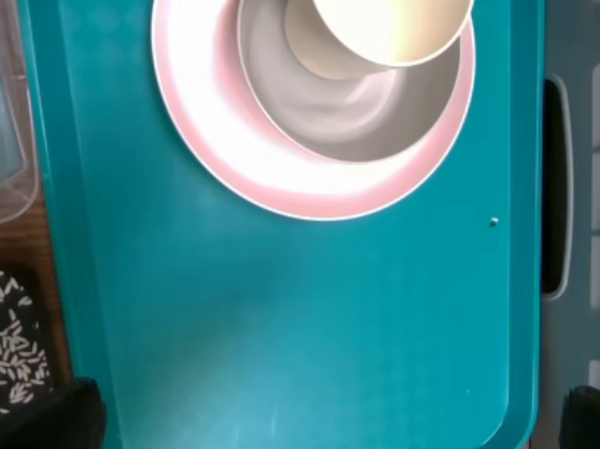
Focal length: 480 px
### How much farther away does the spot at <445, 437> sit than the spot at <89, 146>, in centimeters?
8.1

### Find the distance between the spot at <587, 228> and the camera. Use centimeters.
29.3

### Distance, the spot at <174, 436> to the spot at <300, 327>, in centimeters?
9.9

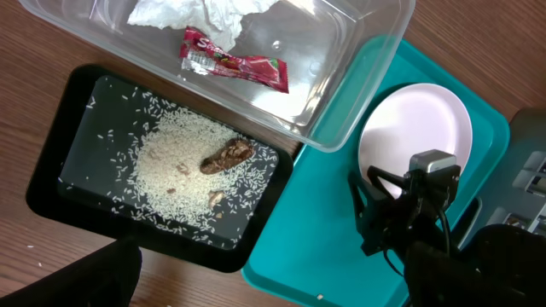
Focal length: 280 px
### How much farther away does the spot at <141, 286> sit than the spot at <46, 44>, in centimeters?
8.3

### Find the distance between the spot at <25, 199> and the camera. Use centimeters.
34.2

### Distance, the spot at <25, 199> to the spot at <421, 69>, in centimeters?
55.6

